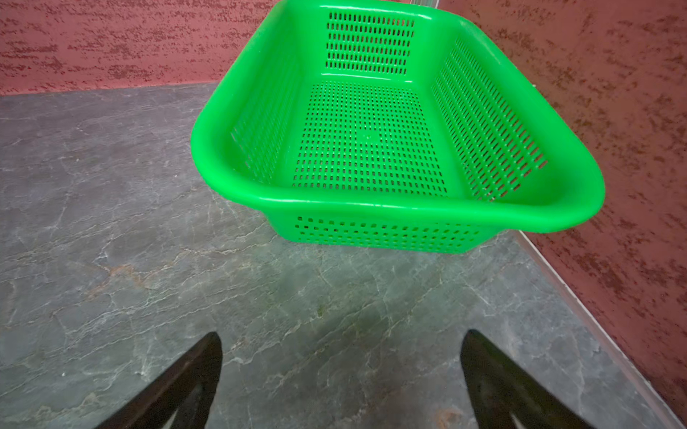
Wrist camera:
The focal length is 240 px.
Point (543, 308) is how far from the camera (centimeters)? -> 20.7 cm
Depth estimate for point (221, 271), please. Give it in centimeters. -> 19.9 cm
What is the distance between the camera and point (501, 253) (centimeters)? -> 23.6 cm
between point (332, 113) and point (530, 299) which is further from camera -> point (332, 113)
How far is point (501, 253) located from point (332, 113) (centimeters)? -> 25.7 cm
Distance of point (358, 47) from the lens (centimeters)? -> 37.3 cm
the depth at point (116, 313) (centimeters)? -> 17.3 cm
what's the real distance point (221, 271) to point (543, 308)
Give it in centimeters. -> 26.6 cm
